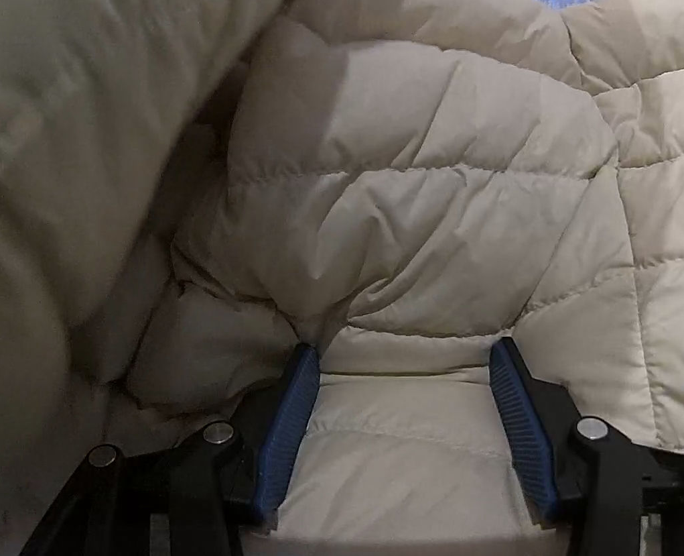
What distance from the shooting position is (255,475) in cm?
6.8

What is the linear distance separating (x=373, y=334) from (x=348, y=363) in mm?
11

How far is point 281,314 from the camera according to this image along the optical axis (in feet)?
0.352

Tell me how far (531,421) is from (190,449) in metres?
0.067

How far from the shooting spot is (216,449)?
0.231ft

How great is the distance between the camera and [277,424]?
0.266 feet

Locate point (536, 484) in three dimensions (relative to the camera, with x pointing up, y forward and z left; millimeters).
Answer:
(-40, 65, -35)

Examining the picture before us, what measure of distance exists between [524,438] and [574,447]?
13mm

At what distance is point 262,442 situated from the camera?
0.248 ft

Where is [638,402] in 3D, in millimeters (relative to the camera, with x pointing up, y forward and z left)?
(-35, 85, -77)

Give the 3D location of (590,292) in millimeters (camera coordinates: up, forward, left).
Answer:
(-5, 105, -72)

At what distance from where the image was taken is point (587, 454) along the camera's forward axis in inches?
2.39

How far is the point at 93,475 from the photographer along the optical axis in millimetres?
60

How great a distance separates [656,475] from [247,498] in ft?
0.240

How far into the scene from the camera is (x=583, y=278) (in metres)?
0.106

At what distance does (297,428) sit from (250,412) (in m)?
0.013

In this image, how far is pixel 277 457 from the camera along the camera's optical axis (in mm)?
77
